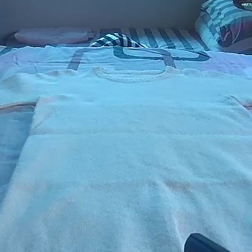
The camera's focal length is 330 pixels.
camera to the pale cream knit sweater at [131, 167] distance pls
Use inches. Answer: Around 15.9 in.
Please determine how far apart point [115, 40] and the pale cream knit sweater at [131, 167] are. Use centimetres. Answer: Around 101.5 cm.
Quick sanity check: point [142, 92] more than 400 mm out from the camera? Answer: Yes.
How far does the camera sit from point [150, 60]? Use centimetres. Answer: Around 80.5 cm.
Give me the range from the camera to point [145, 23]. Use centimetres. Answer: Around 228.8 cm.
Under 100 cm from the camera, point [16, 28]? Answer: No.
